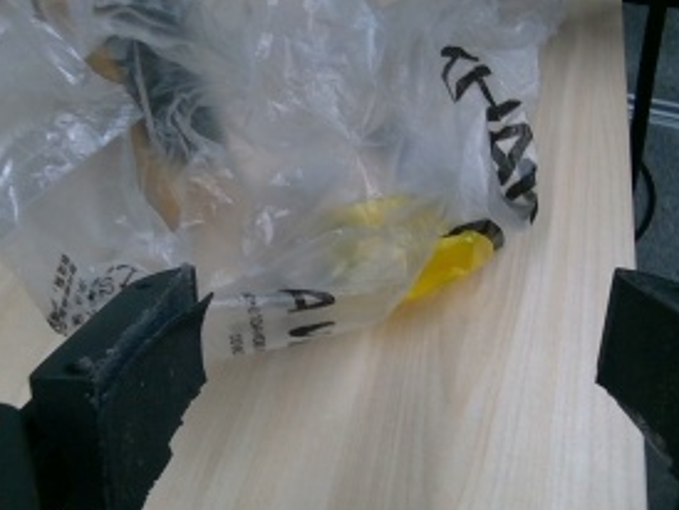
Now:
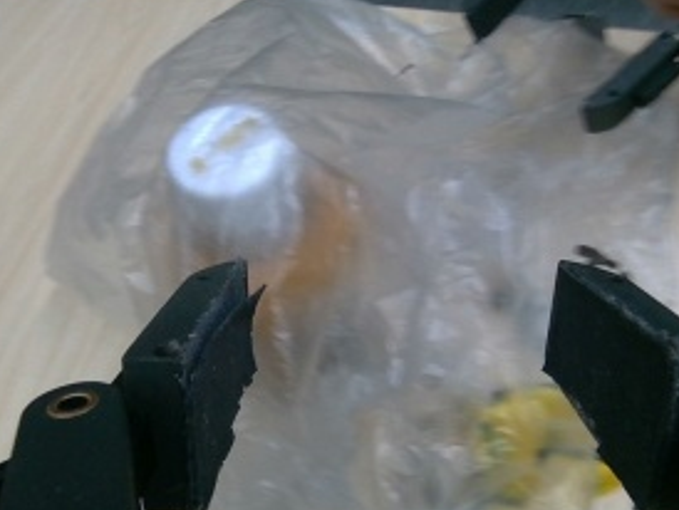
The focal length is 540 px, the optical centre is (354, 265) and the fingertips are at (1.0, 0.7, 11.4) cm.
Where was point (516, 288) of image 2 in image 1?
[397, 128]
